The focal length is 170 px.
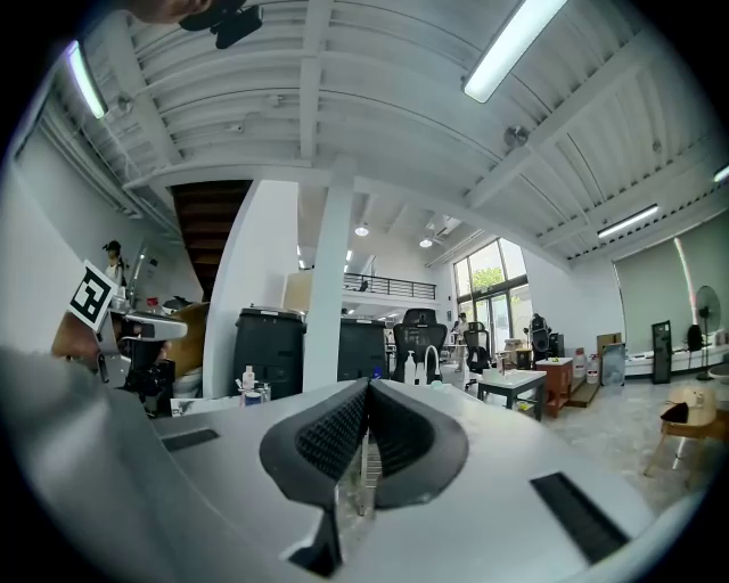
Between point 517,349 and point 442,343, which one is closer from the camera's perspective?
point 442,343

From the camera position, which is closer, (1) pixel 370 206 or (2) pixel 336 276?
(2) pixel 336 276

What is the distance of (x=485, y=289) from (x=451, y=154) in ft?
19.319

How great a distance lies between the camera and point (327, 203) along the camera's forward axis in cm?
130.2

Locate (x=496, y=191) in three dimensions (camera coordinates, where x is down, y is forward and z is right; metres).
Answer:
(-1.148, 1.506, 1.429)

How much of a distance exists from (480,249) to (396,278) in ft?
12.272

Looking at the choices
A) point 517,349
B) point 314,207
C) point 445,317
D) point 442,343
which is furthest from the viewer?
point 445,317

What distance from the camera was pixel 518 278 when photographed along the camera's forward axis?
4.504 m

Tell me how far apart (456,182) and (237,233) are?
2.400 m

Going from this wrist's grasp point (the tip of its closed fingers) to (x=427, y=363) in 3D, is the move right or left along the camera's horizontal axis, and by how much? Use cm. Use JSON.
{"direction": "right", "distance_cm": 58.9}

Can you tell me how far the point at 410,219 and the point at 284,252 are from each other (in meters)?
5.551

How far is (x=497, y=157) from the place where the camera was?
125.6 cm

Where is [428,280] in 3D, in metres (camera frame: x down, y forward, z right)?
(-0.611, 7.770, 2.795)

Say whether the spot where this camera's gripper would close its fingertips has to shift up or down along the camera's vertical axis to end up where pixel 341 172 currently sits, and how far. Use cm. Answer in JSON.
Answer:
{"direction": "up", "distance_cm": 119.8}

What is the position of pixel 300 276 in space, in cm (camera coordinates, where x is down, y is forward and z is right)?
(-29.9, 279.4, -116.8)

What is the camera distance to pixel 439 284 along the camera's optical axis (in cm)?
763.5

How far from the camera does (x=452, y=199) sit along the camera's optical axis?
179.7 cm

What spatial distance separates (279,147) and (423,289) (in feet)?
24.060

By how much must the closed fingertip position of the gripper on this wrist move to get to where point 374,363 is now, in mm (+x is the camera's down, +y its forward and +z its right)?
(561, 1337, 53)

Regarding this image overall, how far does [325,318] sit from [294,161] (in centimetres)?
148.4

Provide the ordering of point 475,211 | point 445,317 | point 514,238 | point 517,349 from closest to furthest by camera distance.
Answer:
point 475,211 < point 514,238 < point 517,349 < point 445,317

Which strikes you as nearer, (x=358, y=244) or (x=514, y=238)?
(x=514, y=238)

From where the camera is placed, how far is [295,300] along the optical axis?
8.903 feet

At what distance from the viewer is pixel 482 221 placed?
195.0 cm

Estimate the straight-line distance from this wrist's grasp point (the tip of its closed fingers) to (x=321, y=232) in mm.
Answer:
1282

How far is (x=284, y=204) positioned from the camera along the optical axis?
2.321m

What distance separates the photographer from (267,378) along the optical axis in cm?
114.6
